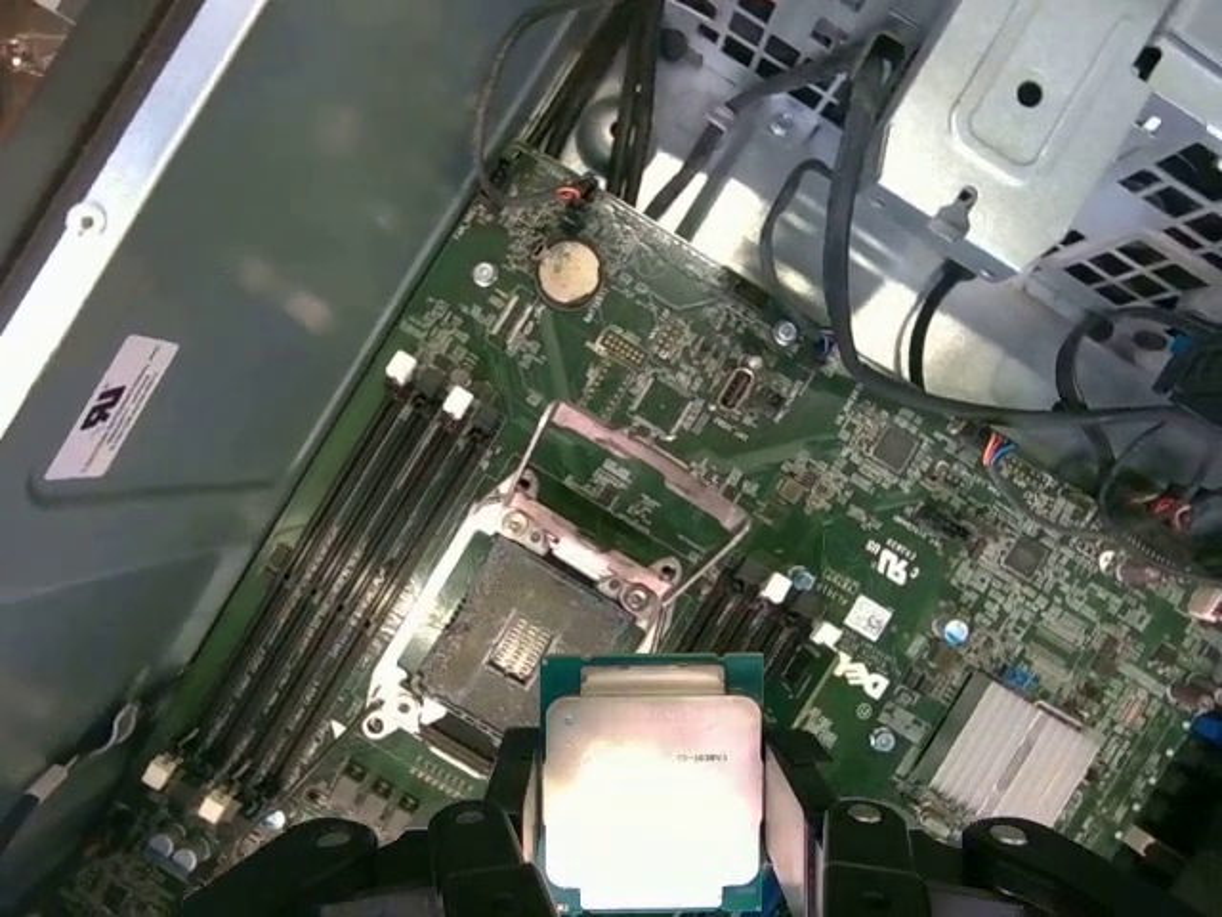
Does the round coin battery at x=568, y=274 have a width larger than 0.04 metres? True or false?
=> False.
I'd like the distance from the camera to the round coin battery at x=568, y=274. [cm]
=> 24.5 centimetres.
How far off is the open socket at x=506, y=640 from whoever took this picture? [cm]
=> 25.0 centimetres.
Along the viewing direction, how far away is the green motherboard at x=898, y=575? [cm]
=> 25.6 centimetres.
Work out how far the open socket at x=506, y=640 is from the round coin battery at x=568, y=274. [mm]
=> 122 millimetres.
